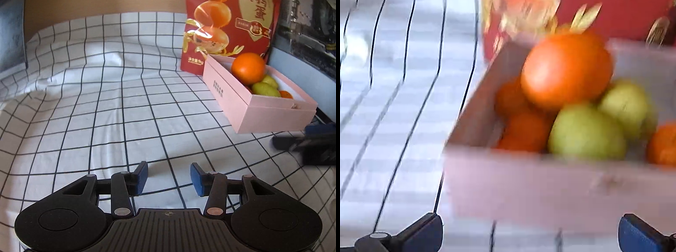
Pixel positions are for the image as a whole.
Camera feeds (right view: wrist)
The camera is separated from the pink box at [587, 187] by 201 mm.
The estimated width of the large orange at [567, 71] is 81 mm.
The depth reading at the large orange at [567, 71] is 258 mm.
